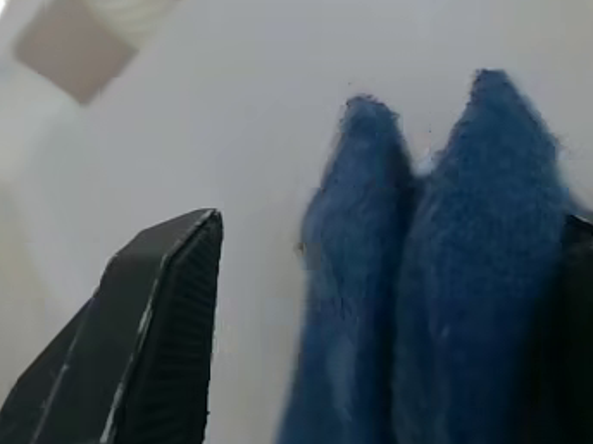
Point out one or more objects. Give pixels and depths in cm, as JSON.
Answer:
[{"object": "royal-blue fabric sock", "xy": [435, 315], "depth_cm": 8.4}]

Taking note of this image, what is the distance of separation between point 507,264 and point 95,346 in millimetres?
49

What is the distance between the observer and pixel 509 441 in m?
0.083

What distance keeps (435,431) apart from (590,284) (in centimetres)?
2.6

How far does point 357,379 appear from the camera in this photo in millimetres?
95

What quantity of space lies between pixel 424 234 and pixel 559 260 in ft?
0.057

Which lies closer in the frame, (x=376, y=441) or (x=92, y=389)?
(x=92, y=389)

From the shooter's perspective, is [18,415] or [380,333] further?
[380,333]

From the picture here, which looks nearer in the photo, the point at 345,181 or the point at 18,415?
the point at 18,415

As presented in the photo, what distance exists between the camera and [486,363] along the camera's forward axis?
82mm

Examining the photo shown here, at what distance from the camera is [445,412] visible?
83 millimetres

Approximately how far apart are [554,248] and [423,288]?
17 mm

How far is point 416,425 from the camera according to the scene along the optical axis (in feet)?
0.289

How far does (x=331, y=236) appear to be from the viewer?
0.099 meters

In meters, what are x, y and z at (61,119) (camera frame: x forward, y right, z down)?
(0.301, -0.106, -0.046)

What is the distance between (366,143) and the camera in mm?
100

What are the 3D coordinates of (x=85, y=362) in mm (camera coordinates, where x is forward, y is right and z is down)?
(68, -21, 14)

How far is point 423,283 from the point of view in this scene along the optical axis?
0.086 meters
